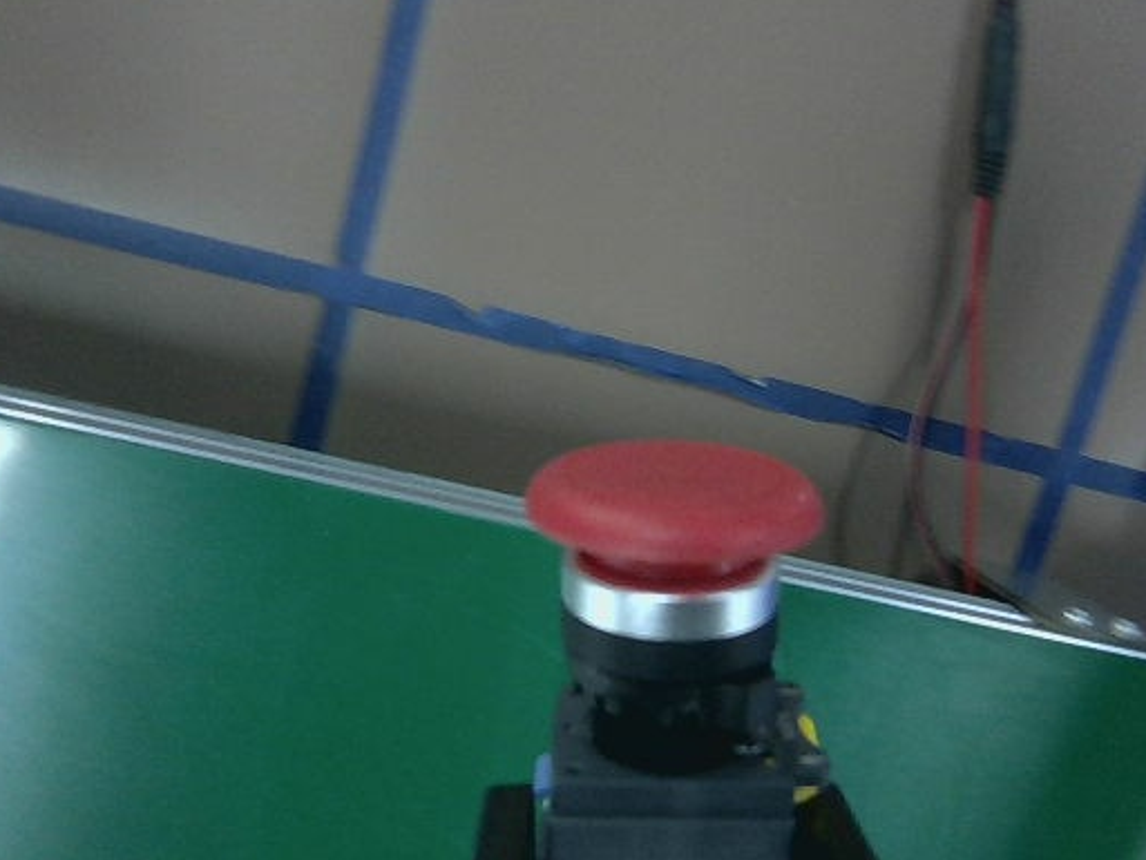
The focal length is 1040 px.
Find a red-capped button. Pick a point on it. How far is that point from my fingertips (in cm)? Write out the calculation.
Where the fingertips would meet: at (659, 843), depth ~ 16.0 cm
Red-capped button: at (671, 514), depth ~ 13.6 cm
Ahead = object depth - fingertip depth = 13.6 - 16.0 = -2.4 cm
Right of the fingertips ~ 0.0 cm
Down from the fingertips ~ -5.2 cm
Straight-line distance = sqrt(ahead**2 + right**2 + down**2) = sqrt((-2.4)**2 + 0.0**2 + (-5.2)**2) = 5.7 cm
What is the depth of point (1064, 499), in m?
0.34
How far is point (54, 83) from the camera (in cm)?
29.1
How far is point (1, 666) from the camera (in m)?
0.25
